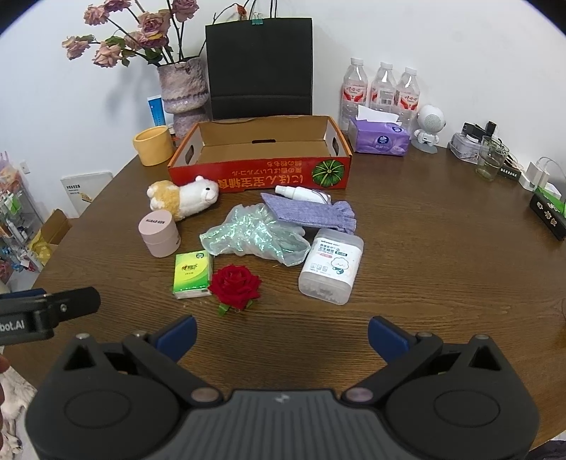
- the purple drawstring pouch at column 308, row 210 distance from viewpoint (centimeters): 33.1
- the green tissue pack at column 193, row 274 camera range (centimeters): 32.6
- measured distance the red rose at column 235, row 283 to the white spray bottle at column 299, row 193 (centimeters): 20.4
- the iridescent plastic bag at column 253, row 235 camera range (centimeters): 32.9
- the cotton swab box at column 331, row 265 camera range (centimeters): 30.3
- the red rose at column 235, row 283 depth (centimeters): 30.5
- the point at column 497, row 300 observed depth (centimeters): 30.3
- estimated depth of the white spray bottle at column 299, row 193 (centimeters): 43.1
